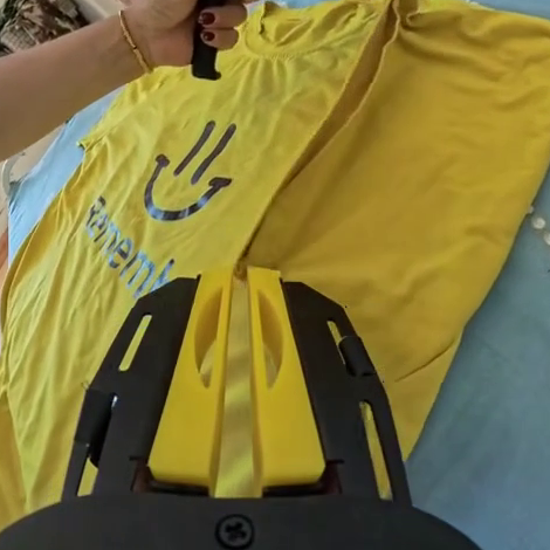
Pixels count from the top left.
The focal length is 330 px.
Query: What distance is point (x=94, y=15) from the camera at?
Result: Around 1484 mm.
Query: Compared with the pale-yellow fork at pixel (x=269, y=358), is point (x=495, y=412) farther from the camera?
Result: Can't see any pale-yellow fork.
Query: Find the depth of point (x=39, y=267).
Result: Around 443 mm.
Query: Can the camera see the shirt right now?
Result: Yes.
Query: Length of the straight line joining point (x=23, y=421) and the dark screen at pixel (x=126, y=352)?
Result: Not in frame.
